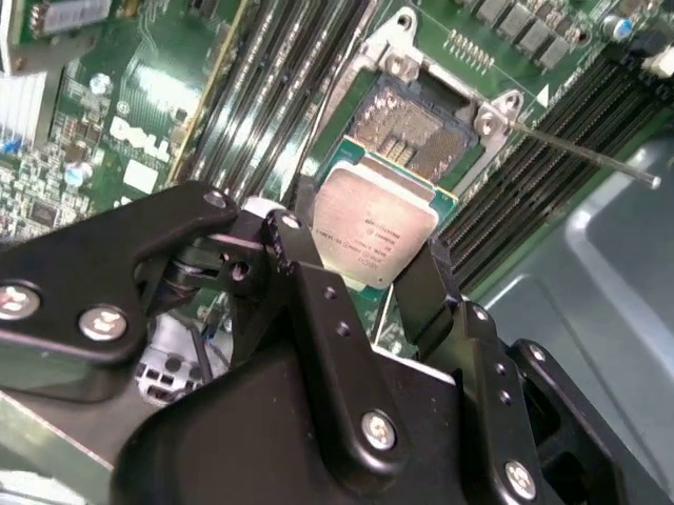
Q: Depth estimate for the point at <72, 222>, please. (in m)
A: That's 0.208 metres.
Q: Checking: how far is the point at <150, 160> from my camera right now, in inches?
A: Around 7.4 inches.
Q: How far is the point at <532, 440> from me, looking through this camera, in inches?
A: Roughly 3.1 inches from the viewpoint.
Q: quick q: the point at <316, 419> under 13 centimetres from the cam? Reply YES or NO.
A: YES
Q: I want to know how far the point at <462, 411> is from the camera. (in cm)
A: 8.6 centimetres from the camera.
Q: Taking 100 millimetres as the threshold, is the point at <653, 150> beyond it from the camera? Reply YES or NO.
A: YES
